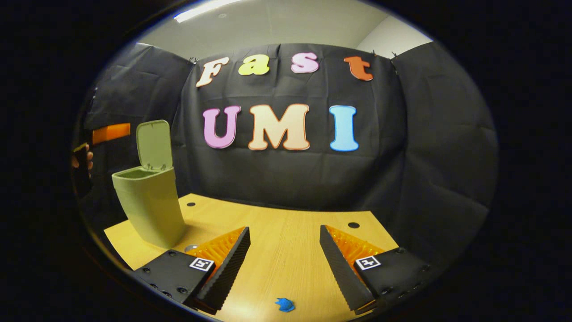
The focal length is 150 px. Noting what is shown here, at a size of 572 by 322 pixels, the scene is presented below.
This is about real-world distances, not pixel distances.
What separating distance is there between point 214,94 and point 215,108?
149 mm

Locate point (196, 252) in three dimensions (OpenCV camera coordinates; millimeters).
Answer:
(-70, 72, 88)

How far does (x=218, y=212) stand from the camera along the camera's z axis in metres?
0.651

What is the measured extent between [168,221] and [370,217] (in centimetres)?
87.0

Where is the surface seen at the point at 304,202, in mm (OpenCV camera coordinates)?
(129, 180, 845)

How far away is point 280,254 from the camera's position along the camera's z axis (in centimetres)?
41.1

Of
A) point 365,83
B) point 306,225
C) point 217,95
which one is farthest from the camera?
point 217,95

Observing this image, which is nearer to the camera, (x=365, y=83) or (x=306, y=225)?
(x=306, y=225)

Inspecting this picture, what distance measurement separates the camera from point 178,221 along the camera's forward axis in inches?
16.38

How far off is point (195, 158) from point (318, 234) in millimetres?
952

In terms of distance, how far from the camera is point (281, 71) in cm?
76.8

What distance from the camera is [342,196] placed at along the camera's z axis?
807mm

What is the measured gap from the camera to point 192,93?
864 millimetres

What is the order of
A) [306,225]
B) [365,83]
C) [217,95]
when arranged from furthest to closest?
[217,95]
[365,83]
[306,225]

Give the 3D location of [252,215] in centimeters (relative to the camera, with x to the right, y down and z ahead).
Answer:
(-13.7, 21.3, 65.1)

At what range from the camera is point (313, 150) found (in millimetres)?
788

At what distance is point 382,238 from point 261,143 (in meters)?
0.824

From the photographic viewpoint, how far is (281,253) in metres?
0.414

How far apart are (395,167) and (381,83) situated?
2.232 feet

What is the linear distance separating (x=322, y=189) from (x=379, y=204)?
0.422 m

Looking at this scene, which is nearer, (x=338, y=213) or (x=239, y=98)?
(x=338, y=213)

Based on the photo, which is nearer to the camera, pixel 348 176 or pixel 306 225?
pixel 306 225

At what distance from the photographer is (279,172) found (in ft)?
2.740
